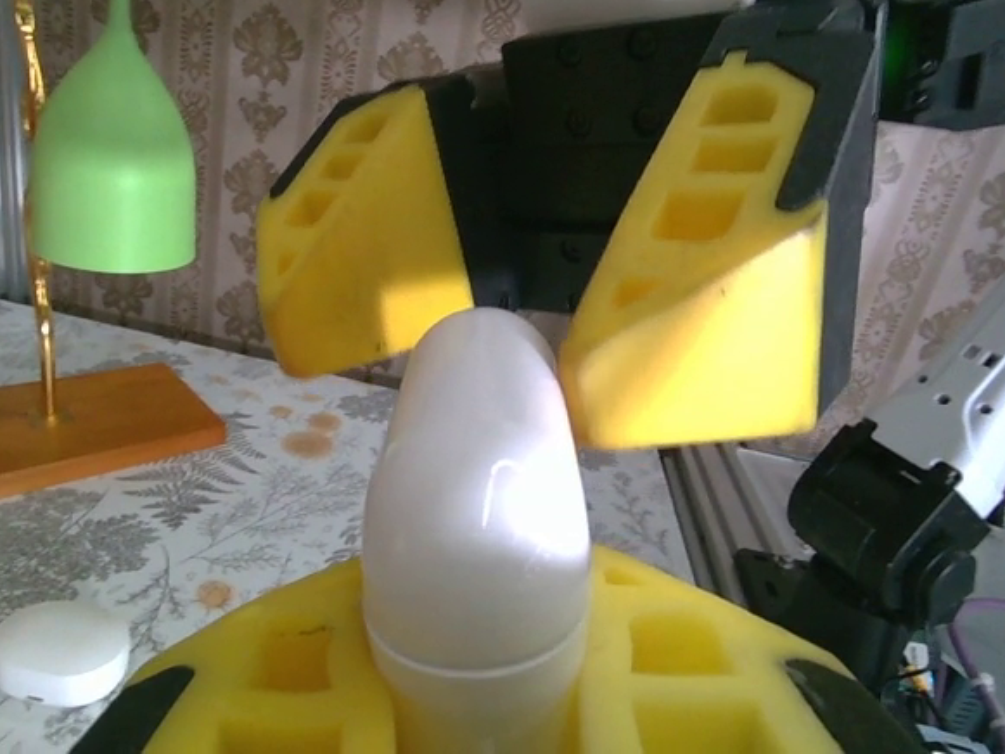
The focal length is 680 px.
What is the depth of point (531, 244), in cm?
17.0
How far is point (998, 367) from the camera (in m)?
0.342
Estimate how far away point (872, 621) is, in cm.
36.9
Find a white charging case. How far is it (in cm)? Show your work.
Position in the image: (57, 654)
Opposite edges: (58, 602), (58, 706)
Apparent size = 706 - 602 = 104 px
Actual size: about 4.5 cm
Depth = focal length * actual size / apparent size = 680 * 4.5 / 104 = 29.4 cm
